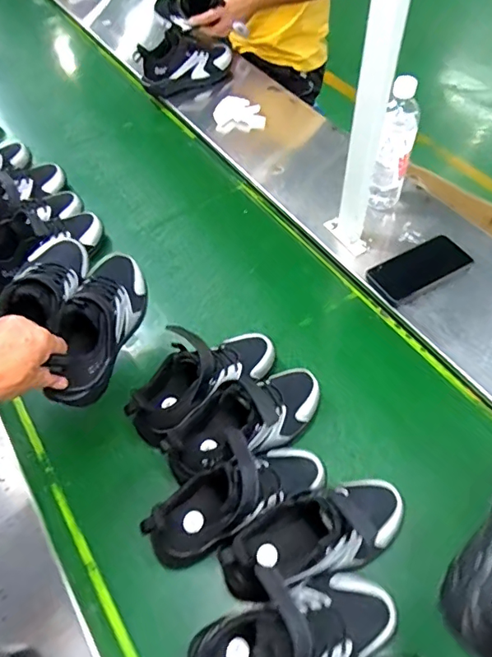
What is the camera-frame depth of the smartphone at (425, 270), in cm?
79.4
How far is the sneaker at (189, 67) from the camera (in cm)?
111.7
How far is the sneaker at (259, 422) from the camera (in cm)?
63.7
